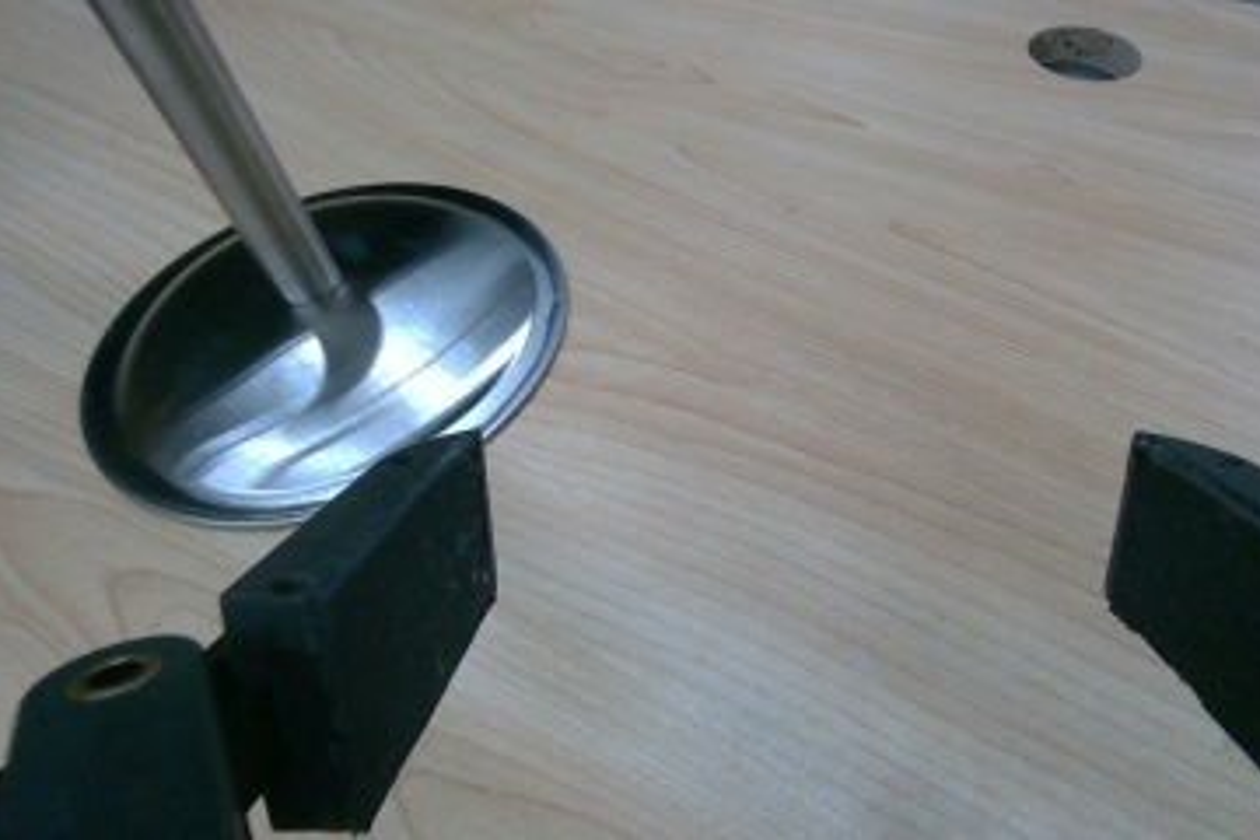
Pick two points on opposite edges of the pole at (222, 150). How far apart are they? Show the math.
Real size ≈ 1.8 cm
Edges: (198, 167), (259, 127)
Size in pixels = √((259 - 198)² + (167 - 127)²) = 73 px
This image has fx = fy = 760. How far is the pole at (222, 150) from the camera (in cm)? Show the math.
Depth = focal length · real size / size in pixels = 760 · 1.8 / 73 = 18.7 cm
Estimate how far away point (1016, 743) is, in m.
0.165
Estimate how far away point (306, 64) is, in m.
0.348
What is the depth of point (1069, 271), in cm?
25.4
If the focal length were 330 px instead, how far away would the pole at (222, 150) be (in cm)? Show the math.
Depth = focal length · real size / size in pixels = 330 · 1.8 / 73 = 8.1 cm
